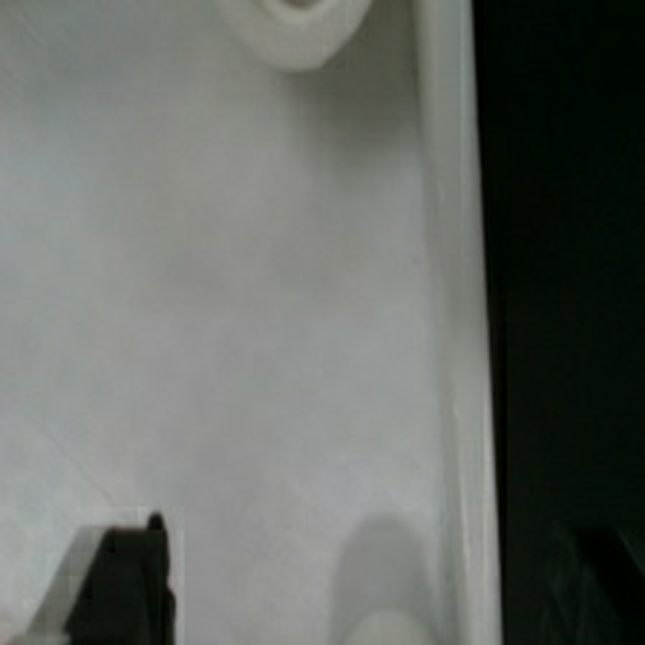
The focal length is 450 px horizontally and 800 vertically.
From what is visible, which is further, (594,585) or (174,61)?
(174,61)

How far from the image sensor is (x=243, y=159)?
0.10m

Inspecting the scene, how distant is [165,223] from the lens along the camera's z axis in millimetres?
108

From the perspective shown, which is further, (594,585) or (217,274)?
(217,274)

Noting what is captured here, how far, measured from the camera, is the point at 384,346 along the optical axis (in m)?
0.11

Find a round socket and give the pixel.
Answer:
[298,24]

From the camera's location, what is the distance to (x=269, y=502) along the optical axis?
4.67 inches

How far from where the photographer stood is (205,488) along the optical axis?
11.9 centimetres

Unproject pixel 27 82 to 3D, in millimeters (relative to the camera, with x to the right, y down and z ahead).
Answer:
(-68, -30, 104)

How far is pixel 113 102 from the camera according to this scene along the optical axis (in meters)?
0.10

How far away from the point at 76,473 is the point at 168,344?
34mm

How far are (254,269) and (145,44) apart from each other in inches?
1.45

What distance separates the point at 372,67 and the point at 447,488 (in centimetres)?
6.1

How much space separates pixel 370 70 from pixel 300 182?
21 millimetres

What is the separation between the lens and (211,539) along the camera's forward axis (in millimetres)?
121

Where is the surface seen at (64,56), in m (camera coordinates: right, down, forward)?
(-0.059, -0.033, 0.103)

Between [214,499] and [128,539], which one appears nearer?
[128,539]

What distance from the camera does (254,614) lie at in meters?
0.12
